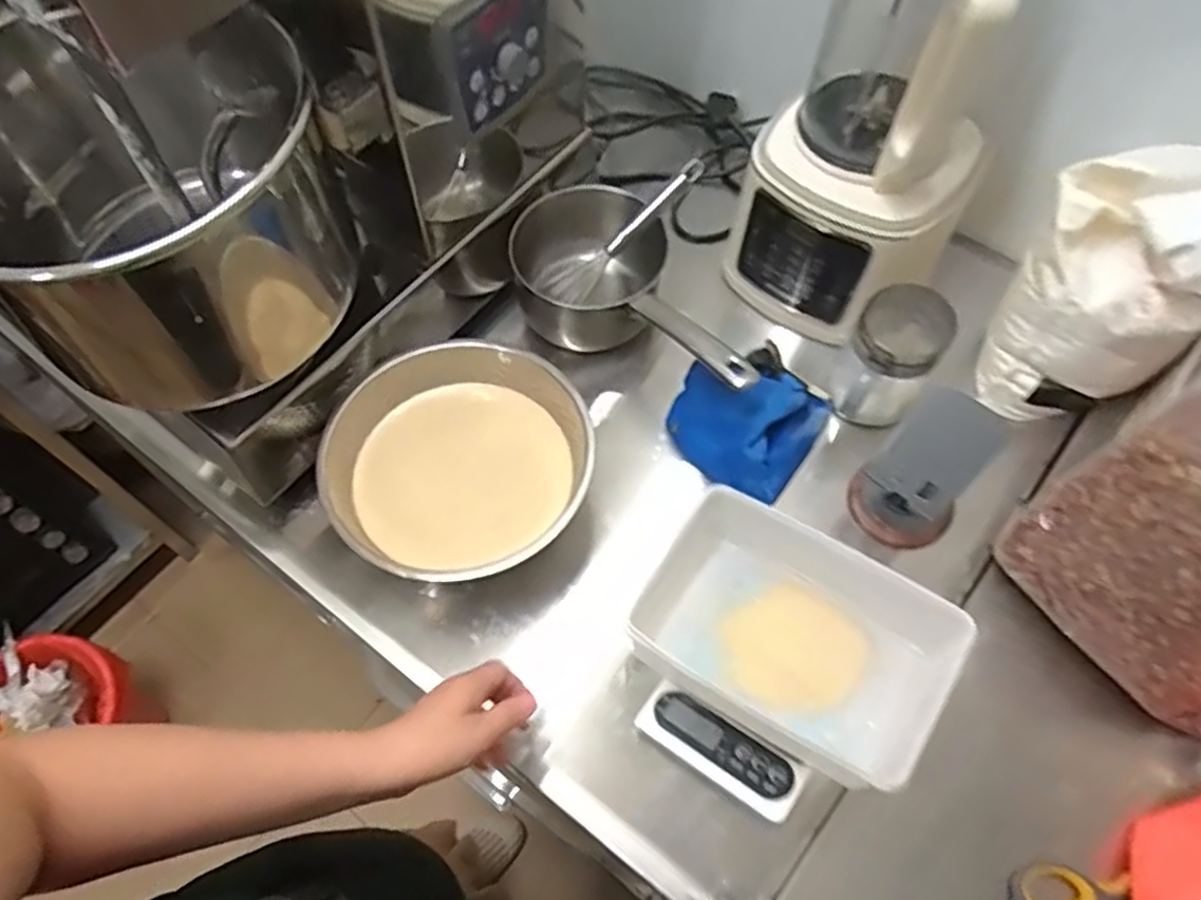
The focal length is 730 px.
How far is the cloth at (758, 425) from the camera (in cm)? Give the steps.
Opposite edges: (678, 393), (807, 458)
True size ≈ 13.7 cm
Apparent size = √((807 − 678)² + (458 − 393)²) = 144 px
Depth = focal length × true size ÷ apparent size = 730 × 13.7 ÷ 144 = 69.5 cm
